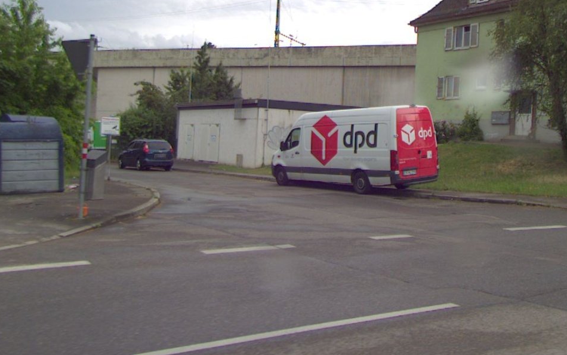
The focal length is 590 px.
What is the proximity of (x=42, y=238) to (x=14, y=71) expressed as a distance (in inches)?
628

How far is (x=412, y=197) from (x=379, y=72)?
36955 millimetres

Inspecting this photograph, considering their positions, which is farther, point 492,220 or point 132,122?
point 132,122

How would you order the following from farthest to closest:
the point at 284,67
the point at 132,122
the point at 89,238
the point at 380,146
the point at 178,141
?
the point at 284,67 → the point at 132,122 → the point at 178,141 → the point at 380,146 → the point at 89,238

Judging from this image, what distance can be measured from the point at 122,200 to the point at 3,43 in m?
16.0

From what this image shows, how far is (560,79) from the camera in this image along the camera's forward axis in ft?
66.4

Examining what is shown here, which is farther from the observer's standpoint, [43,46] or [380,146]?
[43,46]

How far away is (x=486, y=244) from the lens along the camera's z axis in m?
8.94

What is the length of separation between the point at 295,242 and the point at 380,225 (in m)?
2.48

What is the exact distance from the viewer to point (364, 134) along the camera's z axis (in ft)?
58.6

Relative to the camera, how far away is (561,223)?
1121 centimetres

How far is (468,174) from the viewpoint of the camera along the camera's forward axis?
2205 cm

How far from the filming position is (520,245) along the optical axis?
8781mm

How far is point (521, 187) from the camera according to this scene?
17.2 m

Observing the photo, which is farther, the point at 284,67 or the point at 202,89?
the point at 284,67

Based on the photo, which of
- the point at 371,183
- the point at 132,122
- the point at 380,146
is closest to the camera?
the point at 380,146

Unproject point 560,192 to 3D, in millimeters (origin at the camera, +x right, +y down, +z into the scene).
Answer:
(7888, 386, 16671)

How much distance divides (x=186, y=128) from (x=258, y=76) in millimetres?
18964

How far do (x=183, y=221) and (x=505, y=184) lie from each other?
1095cm

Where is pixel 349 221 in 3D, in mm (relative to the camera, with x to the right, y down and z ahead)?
(1230, 769, 10918)

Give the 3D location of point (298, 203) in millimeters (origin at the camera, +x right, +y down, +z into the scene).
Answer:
(352, 572, 13611)

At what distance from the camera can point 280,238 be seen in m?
9.04

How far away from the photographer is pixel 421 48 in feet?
123
